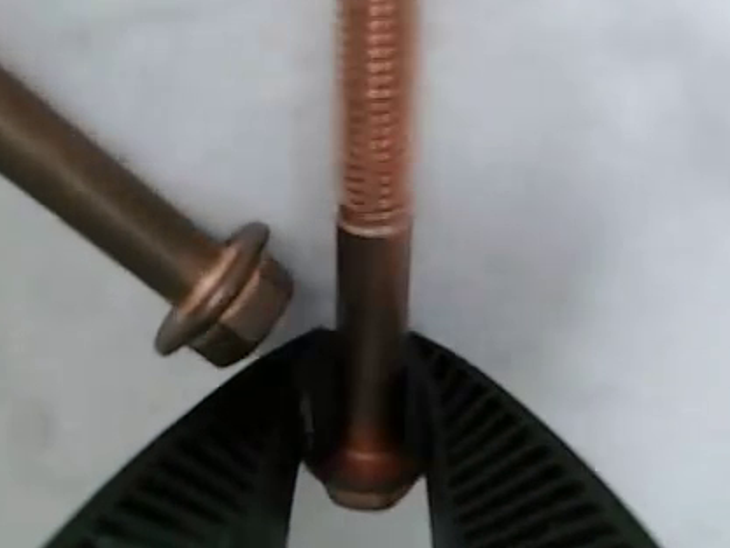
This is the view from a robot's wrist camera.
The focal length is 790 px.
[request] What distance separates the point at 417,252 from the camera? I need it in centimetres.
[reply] 11.1
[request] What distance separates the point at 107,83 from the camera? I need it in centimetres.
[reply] 9.8
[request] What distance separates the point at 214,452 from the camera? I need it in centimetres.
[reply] 10.3
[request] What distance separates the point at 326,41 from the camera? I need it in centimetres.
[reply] 9.5
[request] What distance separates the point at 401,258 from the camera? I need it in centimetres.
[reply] 11.0
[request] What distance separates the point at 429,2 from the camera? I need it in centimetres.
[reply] 9.2
